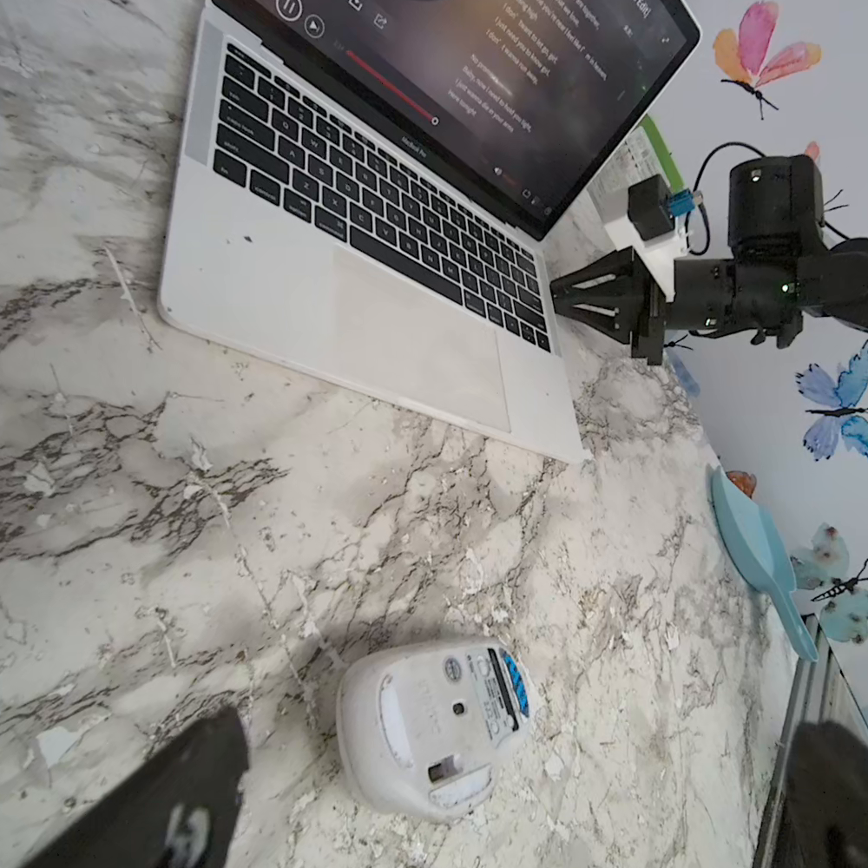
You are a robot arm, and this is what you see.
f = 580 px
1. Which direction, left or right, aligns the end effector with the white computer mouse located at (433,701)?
left
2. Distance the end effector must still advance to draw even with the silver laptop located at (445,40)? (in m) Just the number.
0.396
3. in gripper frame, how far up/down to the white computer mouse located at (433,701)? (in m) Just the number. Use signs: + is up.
-0.123
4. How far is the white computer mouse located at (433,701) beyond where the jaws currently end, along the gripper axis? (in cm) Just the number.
10.7
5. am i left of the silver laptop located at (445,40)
No.
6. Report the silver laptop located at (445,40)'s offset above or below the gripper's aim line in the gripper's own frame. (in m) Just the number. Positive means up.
0.123
